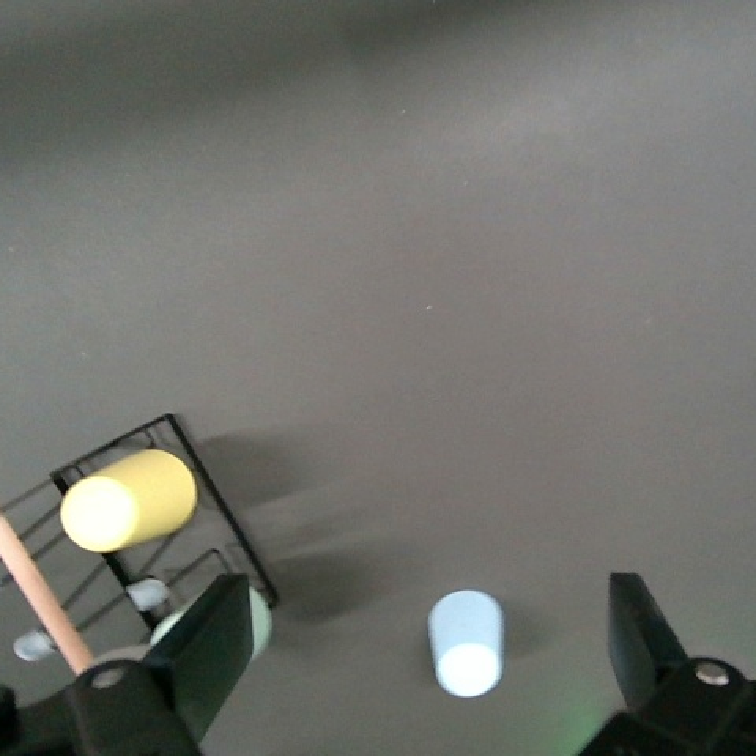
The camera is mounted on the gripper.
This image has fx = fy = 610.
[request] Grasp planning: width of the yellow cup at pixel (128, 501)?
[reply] I'd say 6.9 cm.
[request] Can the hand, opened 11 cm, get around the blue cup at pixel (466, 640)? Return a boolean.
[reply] True
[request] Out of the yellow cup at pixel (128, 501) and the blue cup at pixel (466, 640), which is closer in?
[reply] The closer one is the yellow cup.
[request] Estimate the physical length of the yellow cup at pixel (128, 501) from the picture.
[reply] Looks like 10.7 cm.
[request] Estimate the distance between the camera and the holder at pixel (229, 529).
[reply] That's 62.2 cm.
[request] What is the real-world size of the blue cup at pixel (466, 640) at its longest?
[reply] It measures roughly 10.5 cm.
